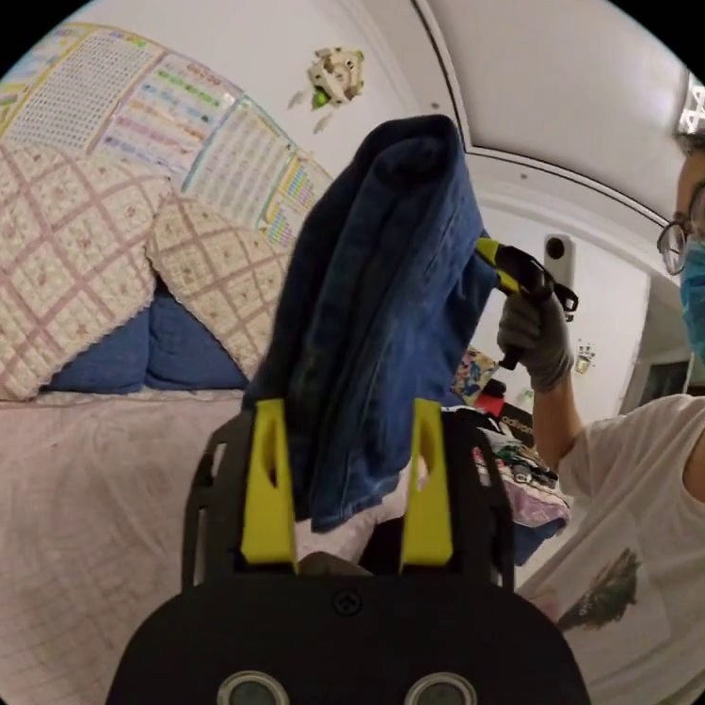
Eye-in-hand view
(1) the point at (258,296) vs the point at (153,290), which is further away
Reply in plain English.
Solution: My answer is the point at (258,296).
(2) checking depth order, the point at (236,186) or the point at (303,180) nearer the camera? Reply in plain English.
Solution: Should be the point at (236,186).
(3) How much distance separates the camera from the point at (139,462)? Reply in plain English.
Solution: Around 402 millimeters.
